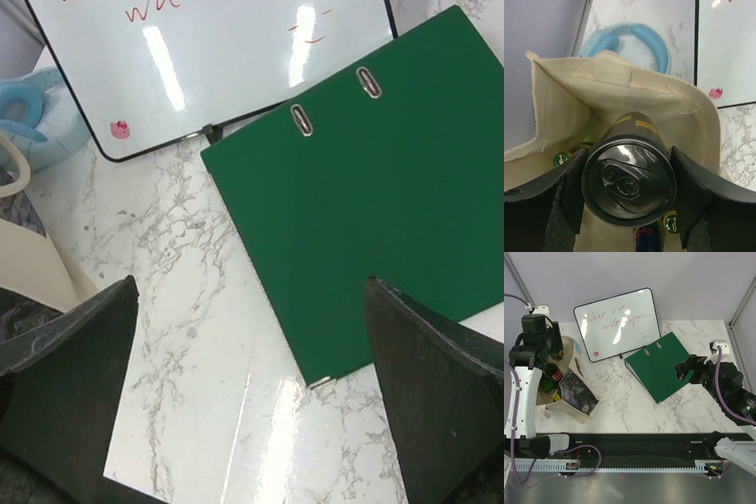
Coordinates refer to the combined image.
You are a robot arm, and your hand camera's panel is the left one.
The green binder at x=408, y=203 is located 334 mm from the end effector's fingertips.
